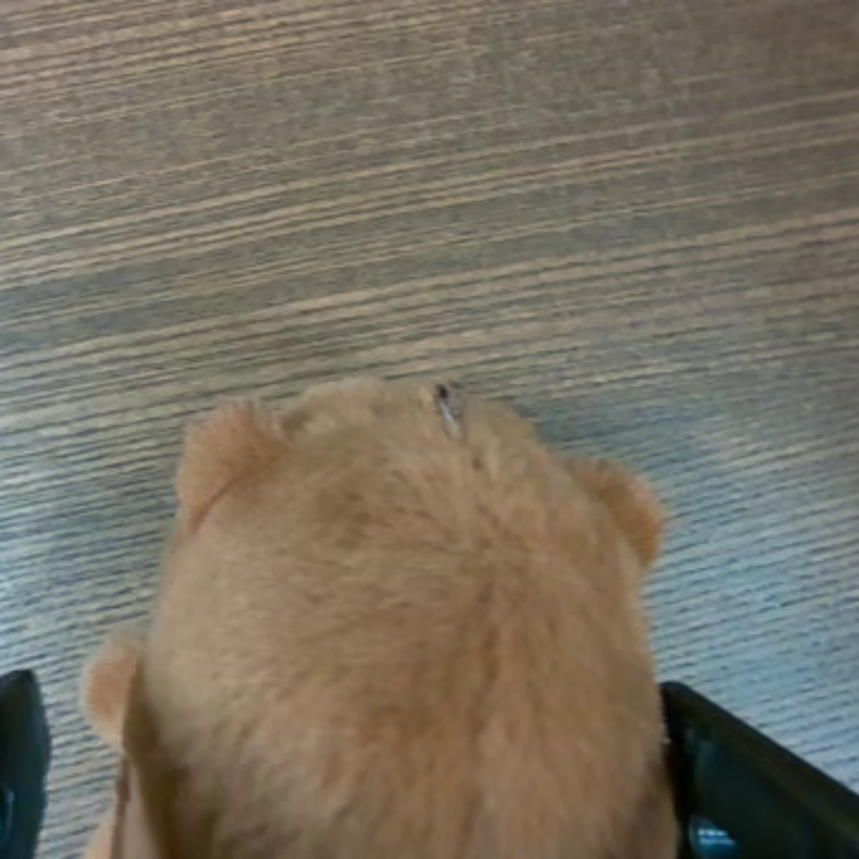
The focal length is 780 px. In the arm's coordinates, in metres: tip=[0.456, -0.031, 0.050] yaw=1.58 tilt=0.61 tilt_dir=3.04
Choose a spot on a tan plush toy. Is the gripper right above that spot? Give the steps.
Tan plush toy: pixel (378, 700)
Where the gripper would land: (356, 711)
Error right in the picture ≈ 0.001 m
Error up in the picture ≈ 0.005 m
Picture right, in the arm's axes = (cos(yaw), sin(yaw)) = (cos(1.58), sin(1.58)) = (-0.009, 1.000)
Picture up, in the arm's axes = (-sin(yaw), cos(yaw)) = (-1.000, -0.009)
Move = error right × picture right + error up × picture up = 0.001 × (-0.009, 1.000) + 0.005 × (-1.000, -0.009) = (-0.005, 0.001) m
New position = tip + move = (0.456, -0.031) + (-0.005, 0.001) = (0.451, -0.030) m
Length of the move = √((-0.005)² + 0.001²) = 0.005 m
Lined up (within 0.02 m)? 0.005 < 0.02, so yes
